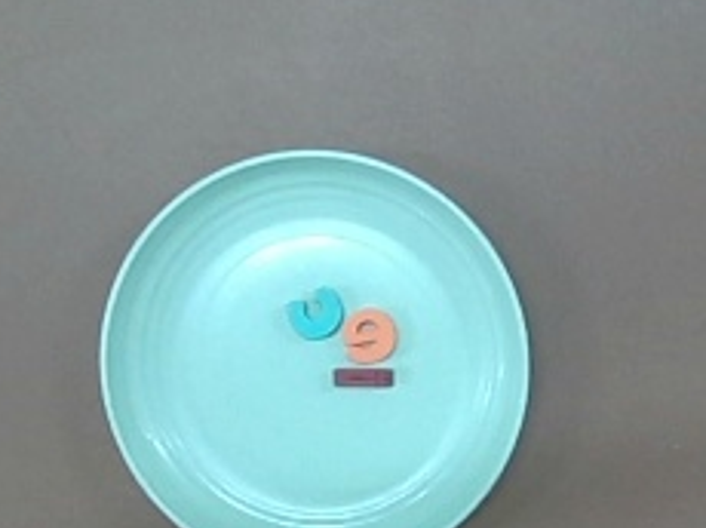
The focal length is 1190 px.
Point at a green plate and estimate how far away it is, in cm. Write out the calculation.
Pixel: (308, 468)
Opposite edges: (102, 363), (529, 363)
Size in pixels = 529 - 102 = 427 px
True size ~ 19.6 cm
Depth = focal length * true size / size in pixels = 1190 * 19.6 / 427 = 54.6 cm
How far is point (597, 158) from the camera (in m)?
0.554
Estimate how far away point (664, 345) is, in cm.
56.8
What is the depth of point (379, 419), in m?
0.566
